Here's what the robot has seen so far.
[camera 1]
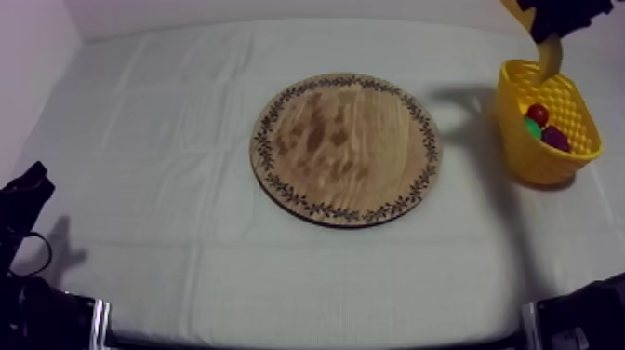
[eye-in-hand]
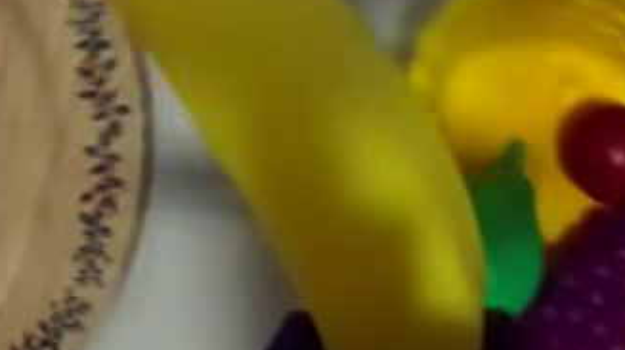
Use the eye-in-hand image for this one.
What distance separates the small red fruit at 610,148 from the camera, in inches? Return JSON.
{"result_in": 12.4}
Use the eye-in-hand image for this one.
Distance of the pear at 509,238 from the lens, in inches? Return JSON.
{"result_in": 11.7}
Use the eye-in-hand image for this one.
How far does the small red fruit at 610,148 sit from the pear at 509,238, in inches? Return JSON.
{"result_in": 2.6}
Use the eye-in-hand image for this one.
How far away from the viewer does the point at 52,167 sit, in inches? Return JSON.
{"result_in": 13.9}
